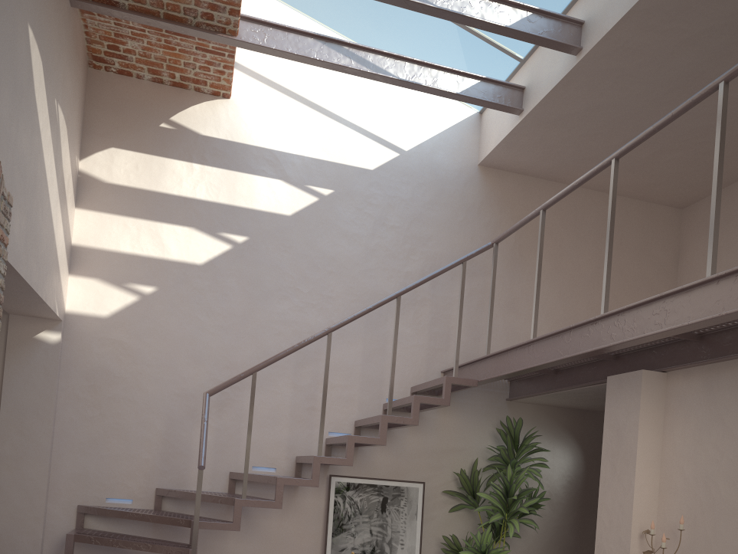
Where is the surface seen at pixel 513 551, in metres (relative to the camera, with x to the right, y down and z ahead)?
(1.40, 2.60, 6.29)

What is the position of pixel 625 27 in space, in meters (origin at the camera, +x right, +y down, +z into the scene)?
(1.69, -1.58, 5.08)

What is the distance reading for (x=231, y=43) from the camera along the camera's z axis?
19.1 ft

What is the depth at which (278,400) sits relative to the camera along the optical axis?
610cm

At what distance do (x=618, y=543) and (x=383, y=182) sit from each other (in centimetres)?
394

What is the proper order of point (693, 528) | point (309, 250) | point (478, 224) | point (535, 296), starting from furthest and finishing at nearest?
point (478, 224) → point (309, 250) → point (535, 296) → point (693, 528)

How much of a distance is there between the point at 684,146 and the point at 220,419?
4.67 m

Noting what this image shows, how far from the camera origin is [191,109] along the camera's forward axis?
6560 millimetres

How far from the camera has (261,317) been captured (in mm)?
6254

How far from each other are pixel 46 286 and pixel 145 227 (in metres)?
1.25

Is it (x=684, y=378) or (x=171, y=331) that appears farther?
(x=171, y=331)

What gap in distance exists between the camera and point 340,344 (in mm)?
6372

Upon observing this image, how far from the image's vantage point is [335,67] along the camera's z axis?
598cm

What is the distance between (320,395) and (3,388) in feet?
8.35

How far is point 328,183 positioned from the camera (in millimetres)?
6719

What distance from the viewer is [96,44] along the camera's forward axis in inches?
246

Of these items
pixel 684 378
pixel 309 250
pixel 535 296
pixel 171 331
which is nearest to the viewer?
pixel 684 378

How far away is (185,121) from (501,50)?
2.73 meters

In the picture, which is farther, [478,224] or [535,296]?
[478,224]

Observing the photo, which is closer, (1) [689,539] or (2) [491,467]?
(1) [689,539]

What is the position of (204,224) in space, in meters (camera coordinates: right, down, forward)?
(-1.42, -0.43, 6.34)

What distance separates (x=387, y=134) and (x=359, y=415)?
2.63m

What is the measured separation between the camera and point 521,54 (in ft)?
21.0
